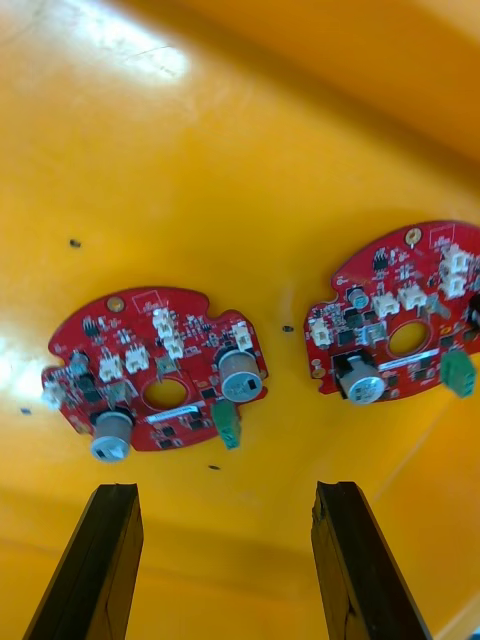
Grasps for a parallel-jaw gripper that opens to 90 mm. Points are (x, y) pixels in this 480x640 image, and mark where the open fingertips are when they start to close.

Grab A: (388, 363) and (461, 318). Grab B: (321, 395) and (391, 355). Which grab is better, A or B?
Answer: B

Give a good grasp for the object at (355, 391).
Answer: [[310, 393], [397, 349]]

